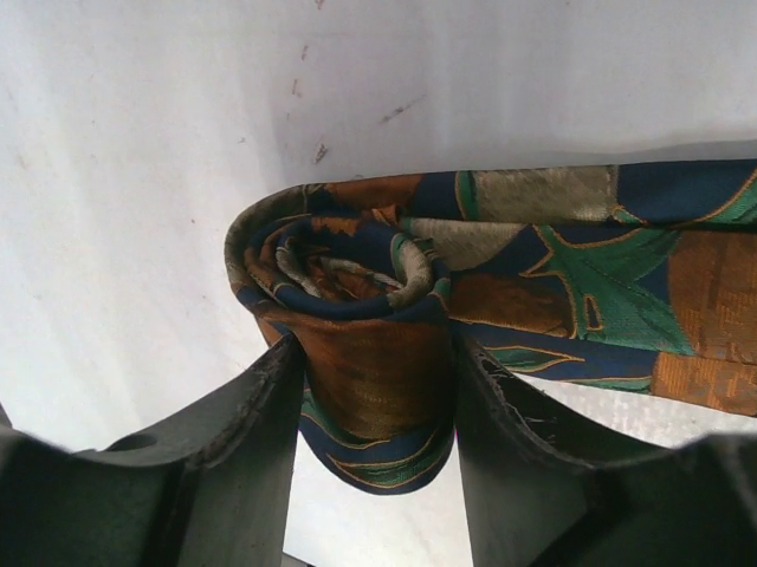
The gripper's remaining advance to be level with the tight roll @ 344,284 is 1.5 cm.
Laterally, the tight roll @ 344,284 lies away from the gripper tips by 1.0 cm left.
